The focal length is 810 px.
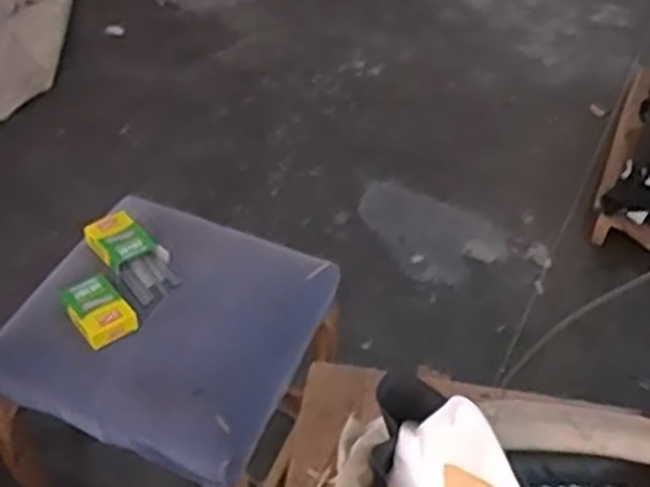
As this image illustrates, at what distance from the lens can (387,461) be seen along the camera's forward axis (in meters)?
0.68

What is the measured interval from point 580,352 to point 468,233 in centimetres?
56.5

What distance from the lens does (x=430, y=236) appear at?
2.54 m

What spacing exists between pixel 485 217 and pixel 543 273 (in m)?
0.29

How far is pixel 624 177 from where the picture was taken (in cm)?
240.7

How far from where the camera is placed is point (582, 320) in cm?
212.3

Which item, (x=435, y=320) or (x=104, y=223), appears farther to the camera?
(x=435, y=320)

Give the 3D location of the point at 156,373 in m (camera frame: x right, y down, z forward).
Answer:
(-0.260, 0.201, 1.265)

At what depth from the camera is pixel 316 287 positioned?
138.6 centimetres

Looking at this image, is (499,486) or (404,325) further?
(404,325)

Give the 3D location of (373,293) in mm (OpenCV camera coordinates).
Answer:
(145, 149, 2423)

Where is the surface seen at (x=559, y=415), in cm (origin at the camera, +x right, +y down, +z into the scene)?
(21.7, 15.9, 74.7)

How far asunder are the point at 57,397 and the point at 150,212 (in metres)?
0.36

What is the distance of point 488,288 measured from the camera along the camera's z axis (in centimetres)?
240.4

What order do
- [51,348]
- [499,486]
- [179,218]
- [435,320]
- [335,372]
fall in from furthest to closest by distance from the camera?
[435,320], [179,218], [51,348], [335,372], [499,486]

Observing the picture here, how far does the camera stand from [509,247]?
2.50 meters

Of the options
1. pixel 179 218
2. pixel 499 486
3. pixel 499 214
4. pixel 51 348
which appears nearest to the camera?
pixel 499 486

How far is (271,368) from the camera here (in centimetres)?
123.2

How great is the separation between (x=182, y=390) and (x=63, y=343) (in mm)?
210

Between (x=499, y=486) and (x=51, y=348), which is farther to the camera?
(x=51, y=348)

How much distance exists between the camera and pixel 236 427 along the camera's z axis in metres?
1.20

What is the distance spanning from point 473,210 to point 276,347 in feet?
5.01

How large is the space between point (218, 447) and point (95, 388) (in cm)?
23.3
